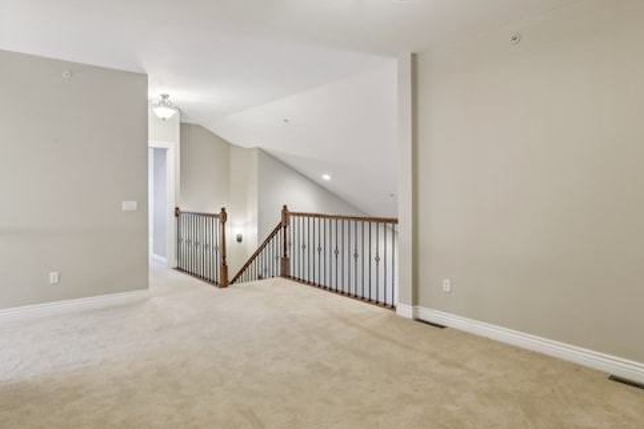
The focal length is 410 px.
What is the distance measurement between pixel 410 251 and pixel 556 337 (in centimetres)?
140

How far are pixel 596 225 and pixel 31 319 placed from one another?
4.98m

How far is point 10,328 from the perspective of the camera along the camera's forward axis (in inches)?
144

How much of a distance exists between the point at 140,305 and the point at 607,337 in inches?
168

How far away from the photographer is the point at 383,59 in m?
4.32

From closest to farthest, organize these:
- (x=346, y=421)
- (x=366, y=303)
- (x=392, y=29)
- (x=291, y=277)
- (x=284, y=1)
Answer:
1. (x=346, y=421)
2. (x=284, y=1)
3. (x=392, y=29)
4. (x=366, y=303)
5. (x=291, y=277)

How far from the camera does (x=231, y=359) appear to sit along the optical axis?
122 inches

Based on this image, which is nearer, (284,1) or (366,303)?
(284,1)

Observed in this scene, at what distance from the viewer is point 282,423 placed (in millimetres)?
2260

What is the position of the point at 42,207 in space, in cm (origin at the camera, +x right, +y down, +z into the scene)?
(-286, -8, 402)

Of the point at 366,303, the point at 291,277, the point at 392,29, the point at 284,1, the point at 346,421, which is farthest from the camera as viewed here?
the point at 291,277

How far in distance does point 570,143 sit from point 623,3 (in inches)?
37.8

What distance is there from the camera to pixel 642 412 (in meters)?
2.50

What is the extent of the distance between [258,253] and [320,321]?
329 cm

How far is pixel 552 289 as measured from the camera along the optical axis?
10.8ft

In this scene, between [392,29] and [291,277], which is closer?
[392,29]

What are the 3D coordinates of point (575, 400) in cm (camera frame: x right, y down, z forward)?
(150, 111, 262)

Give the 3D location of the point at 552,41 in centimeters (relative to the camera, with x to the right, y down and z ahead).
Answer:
(173, -131, 317)

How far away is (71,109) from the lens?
415cm

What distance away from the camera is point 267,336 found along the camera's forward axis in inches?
142

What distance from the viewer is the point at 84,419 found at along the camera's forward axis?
2228 mm

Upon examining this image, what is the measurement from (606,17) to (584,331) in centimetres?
221

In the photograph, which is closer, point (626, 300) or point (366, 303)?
point (626, 300)
